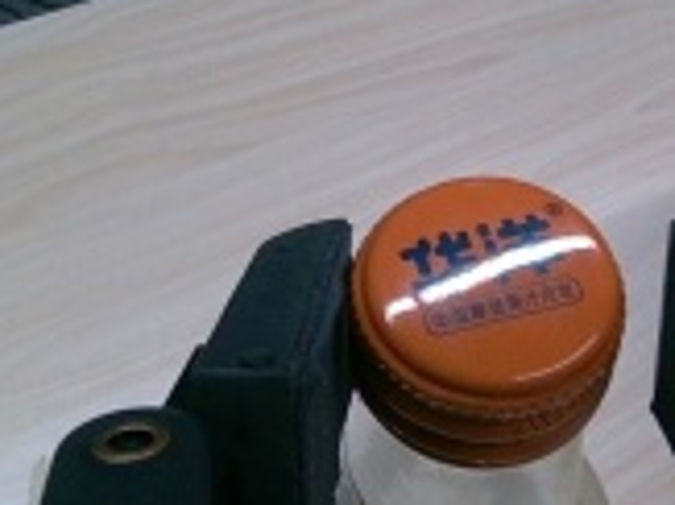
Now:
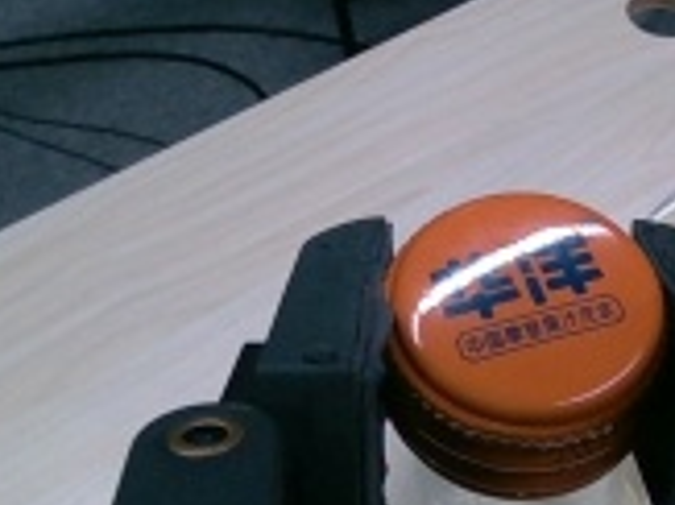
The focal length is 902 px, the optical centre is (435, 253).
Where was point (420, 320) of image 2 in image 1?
moved
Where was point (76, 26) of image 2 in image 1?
out of view
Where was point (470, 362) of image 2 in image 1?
moved
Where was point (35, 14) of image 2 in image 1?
out of view
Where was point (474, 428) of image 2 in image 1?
on the gripper
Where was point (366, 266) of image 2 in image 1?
on the gripper
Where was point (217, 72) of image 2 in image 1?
out of view
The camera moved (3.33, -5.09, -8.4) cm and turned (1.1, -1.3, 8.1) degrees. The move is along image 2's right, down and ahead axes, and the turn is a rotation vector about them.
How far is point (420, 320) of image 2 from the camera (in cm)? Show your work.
In image 1: it moved, so can't triangulate
Estimated depth ≈ 9.0 cm
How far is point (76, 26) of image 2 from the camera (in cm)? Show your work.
In image 1: out of view, so can't triangulate
Estimated depth ≈ 157.6 cm
